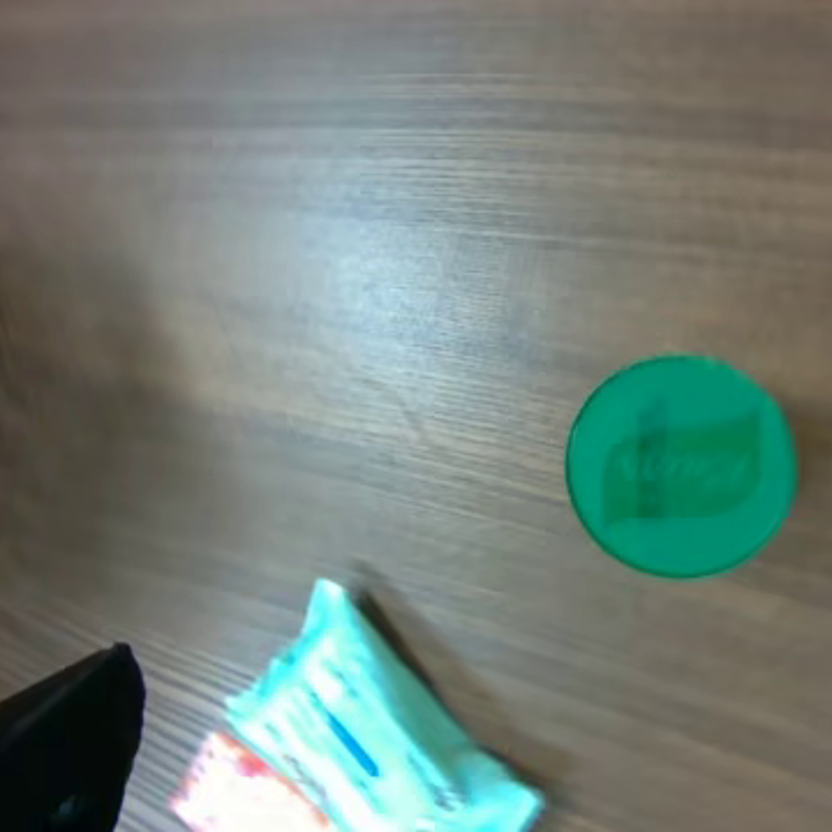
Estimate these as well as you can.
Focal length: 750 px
In order to be centred horizontally, the green-lidded jar would have to be shifted to the left.
The side of the image the white packet must move toward to reach the green-lidded jar is the right.
Considering only the image's vertical axis, the way the white packet lies from the green-lidded jar is down.
